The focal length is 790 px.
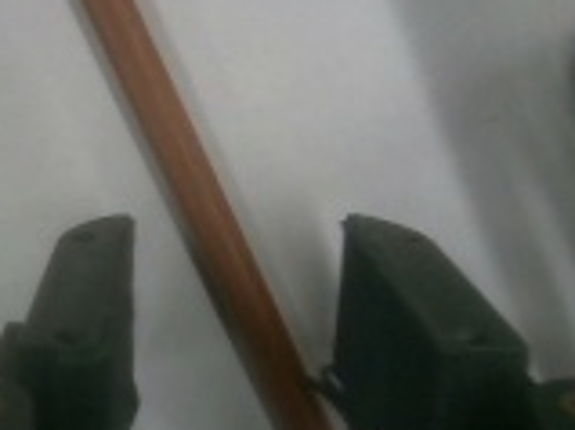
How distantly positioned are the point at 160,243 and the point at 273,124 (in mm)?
24

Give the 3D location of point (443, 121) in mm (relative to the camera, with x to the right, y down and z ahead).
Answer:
(23, -14, 124)

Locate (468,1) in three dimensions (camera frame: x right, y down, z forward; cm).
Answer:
(2.7, -3.2, 12.5)

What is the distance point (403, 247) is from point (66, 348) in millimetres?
38

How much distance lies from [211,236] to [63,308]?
0.143 feet

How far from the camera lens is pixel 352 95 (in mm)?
121

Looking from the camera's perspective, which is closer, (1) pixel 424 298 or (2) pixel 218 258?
(1) pixel 424 298

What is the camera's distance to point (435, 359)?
0.236ft

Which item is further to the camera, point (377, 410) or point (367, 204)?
point (367, 204)

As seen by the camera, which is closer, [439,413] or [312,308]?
[439,413]

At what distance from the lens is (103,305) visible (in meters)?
0.075

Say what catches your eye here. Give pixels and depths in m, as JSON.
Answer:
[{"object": "chopstick", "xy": [160, 131], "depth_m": 0.115}]

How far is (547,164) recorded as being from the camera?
126 mm

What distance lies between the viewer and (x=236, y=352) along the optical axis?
117 millimetres

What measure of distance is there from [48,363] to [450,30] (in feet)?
0.273

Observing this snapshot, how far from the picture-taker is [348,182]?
0.397 feet

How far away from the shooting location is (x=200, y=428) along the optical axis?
0.116 meters

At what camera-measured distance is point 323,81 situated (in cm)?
12.1
